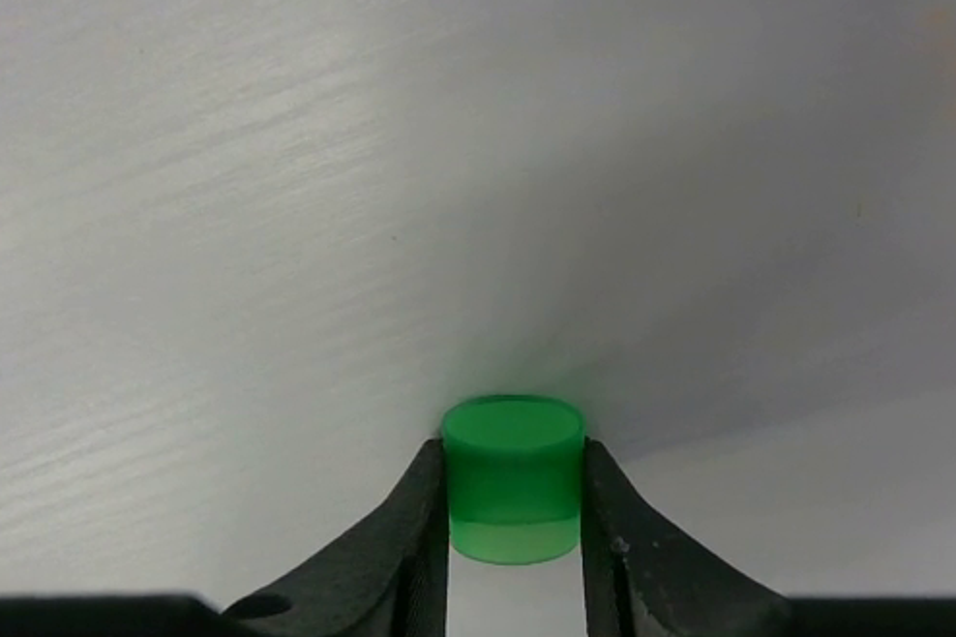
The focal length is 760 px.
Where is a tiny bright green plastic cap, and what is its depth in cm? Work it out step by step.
Location: (513, 469)
Edges: (513, 395), (513, 564)
Size in the image = 564 - 395 = 169 px
Physical size ≈ 3.1 cm
Depth = focal length * physical size / size in the image = 760 * 3.1 / 169 = 13.9 cm
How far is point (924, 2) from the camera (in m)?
0.101
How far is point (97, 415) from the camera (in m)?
0.143
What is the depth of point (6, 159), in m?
0.112
